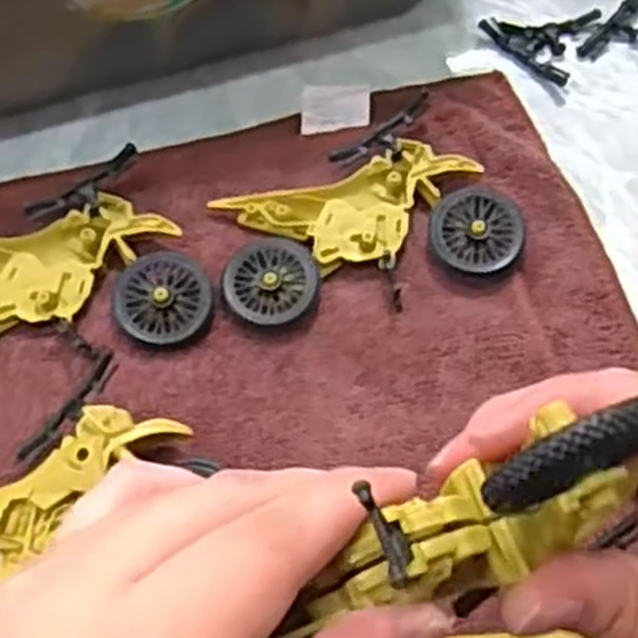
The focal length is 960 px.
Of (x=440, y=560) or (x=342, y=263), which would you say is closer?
(x=440, y=560)

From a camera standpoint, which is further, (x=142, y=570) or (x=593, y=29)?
(x=593, y=29)

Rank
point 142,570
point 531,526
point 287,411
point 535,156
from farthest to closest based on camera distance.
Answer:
1. point 535,156
2. point 287,411
3. point 531,526
4. point 142,570

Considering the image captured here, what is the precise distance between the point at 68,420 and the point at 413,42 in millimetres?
228

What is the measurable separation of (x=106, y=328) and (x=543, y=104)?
211mm

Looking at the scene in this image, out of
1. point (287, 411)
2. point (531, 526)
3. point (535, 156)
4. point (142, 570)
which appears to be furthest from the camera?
point (535, 156)

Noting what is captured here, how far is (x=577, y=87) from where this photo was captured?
420 mm

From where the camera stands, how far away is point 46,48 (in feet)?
1.29

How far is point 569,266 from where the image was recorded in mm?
384

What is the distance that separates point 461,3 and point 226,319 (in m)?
0.19

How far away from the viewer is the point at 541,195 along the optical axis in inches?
15.47

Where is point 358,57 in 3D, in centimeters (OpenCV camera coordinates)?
(1.8, -11.9, 43.1)

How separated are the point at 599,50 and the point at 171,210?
0.21m

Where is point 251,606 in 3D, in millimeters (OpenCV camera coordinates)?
(-12, 51, 175)

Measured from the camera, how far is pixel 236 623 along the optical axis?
0.564ft

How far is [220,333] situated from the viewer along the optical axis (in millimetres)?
370

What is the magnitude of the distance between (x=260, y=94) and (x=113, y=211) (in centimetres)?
9.2

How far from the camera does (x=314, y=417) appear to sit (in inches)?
14.14

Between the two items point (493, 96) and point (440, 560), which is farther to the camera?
point (493, 96)

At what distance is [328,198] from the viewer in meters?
0.39

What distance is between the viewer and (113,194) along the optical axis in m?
0.38

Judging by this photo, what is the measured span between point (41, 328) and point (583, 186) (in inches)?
8.97

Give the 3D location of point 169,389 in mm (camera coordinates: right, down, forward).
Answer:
(-55, 26, 360)
